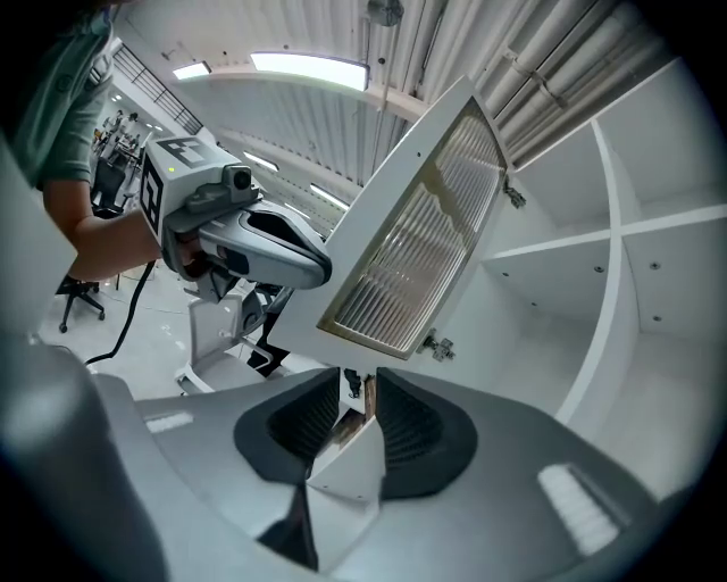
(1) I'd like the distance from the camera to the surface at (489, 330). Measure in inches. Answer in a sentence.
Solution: The camera is separated from the surface at (489, 330) by 13.2 inches.
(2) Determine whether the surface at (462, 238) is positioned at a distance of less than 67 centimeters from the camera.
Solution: yep
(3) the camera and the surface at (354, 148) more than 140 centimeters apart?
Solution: yep
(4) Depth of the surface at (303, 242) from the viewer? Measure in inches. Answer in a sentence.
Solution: The estimated depth of the surface at (303, 242) from the camera is 5.5 inches.
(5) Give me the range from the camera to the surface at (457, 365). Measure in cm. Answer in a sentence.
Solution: The depth of the surface at (457, 365) is 33.4 centimeters.
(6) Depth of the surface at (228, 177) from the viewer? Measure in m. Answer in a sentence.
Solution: In this image, the depth of the surface at (228, 177) is roughly 0.117 meters.
